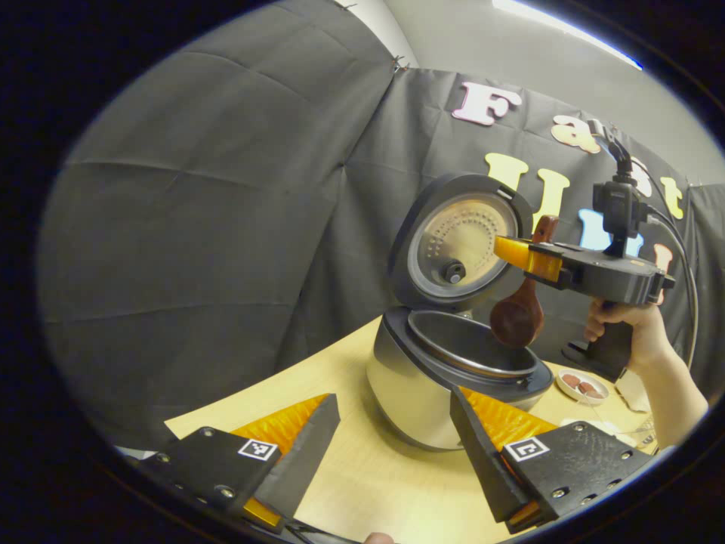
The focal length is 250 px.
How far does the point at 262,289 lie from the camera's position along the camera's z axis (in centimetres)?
75.5

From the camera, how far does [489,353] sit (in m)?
0.354

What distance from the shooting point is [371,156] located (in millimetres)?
899

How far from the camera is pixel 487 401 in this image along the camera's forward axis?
0.342 feet

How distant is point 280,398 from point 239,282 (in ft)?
1.696

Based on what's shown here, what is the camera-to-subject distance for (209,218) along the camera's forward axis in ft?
1.836

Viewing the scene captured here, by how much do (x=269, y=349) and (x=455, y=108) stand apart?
1402mm

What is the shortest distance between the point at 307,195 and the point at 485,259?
0.647m

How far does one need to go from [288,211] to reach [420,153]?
0.583 metres

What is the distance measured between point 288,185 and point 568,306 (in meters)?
1.132

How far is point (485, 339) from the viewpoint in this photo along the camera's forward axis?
1.259 feet

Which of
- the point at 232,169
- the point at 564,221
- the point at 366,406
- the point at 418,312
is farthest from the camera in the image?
the point at 564,221

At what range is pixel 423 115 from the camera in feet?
2.793

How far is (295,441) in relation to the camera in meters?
0.080

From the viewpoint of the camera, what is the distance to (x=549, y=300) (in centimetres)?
69.7

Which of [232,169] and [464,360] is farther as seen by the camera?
[232,169]

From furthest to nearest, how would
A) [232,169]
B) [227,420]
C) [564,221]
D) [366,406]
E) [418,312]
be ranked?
[564,221], [232,169], [418,312], [366,406], [227,420]

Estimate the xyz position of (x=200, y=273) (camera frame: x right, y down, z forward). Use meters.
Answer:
(-0.462, 0.002, 0.573)

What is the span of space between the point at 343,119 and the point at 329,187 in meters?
0.347

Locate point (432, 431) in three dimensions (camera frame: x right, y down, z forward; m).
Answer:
(0.072, 0.206, 0.210)

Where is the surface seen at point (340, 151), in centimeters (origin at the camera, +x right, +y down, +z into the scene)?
(-10.4, -54.3, 85.3)

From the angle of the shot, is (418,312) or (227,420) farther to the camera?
(418,312)

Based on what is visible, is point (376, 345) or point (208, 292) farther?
point (208, 292)
